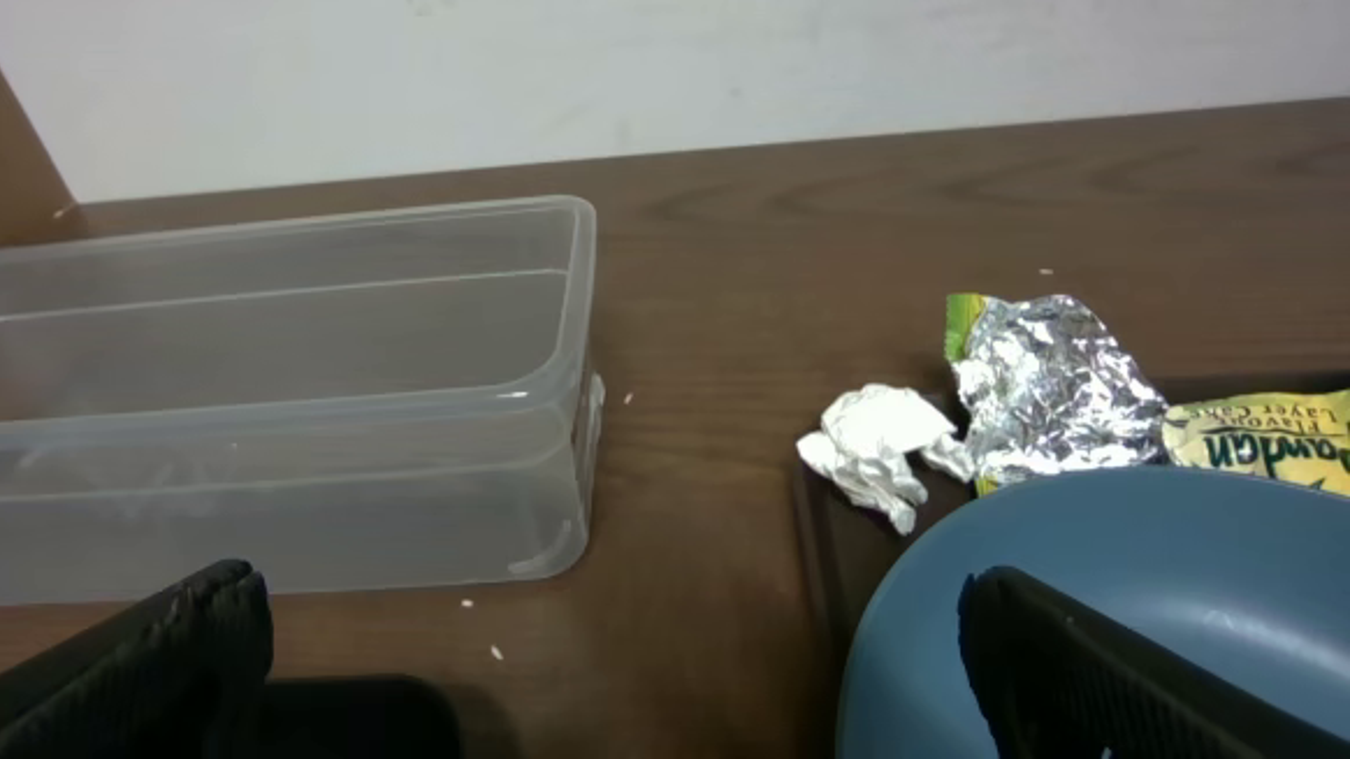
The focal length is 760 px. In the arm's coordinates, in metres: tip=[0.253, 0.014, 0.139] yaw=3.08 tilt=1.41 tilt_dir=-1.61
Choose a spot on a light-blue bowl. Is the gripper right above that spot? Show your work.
Light-blue bowl: pixel (1202, 553)
Where the gripper would land: below the picture
Error right in the picture ≈ 0.164 m
Error up in the picture ≈ 0.087 m
Picture right, in the arm's axes = (cos(yaw), sin(yaw)) = (cos(3.08), sin(3.08)) = (-0.998, 0.062)
Picture up, in the arm's axes = (-sin(yaw), cos(yaw)) = (-0.062, -0.998)
Move = error right × picture right + error up × picture up = 0.164 × (-0.998, 0.062) + 0.087 × (-0.062, -0.998) = (-0.169, -0.077) m
Goal = tip + move = (0.253, 0.014) + (-0.169, -0.077) = (0.084, -0.063) m
Distance to move = √((-0.169)² + (-0.077)²) = 0.186 m
Lined up (within 0.02 m)? 0.186 ≥ 0.02, so no
